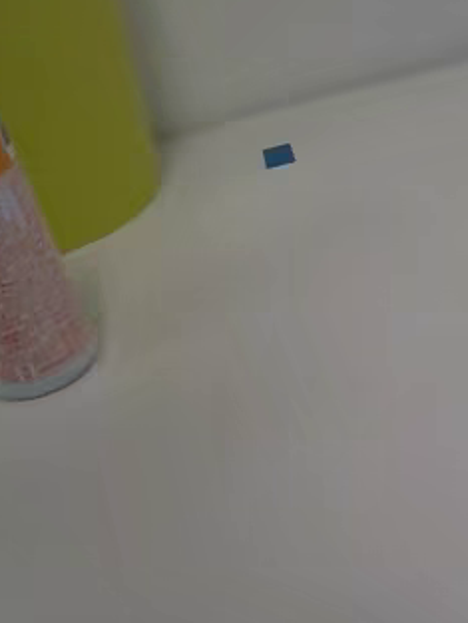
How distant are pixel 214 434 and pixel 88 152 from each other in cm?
22.9

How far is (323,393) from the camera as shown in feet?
0.948

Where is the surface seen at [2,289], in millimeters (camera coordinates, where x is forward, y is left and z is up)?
(311, 87, 7)

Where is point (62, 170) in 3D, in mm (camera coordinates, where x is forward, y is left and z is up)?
(451, 91, 74)

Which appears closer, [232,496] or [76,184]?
[232,496]

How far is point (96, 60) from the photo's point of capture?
0.453 meters

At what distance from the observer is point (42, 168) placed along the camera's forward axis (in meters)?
0.446

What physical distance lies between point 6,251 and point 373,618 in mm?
193

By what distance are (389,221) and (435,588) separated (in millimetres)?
233

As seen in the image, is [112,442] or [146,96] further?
[146,96]

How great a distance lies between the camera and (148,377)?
329mm

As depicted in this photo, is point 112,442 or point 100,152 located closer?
point 112,442

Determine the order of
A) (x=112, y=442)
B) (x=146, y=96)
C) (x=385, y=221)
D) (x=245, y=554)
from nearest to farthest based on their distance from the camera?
(x=245, y=554) → (x=112, y=442) → (x=385, y=221) → (x=146, y=96)

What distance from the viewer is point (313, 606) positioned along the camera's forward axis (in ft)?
0.671

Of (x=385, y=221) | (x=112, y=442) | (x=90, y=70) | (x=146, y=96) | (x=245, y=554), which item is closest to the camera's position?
(x=245, y=554)

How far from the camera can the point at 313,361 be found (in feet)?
1.010

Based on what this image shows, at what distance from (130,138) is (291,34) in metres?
0.172

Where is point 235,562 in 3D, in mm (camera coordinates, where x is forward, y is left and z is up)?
(227, 0, -75)

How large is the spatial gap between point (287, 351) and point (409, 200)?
0.458 ft

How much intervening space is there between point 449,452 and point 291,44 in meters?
0.417

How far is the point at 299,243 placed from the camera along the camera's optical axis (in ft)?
1.315

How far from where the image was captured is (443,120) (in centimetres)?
50.4

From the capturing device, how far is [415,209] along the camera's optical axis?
402mm
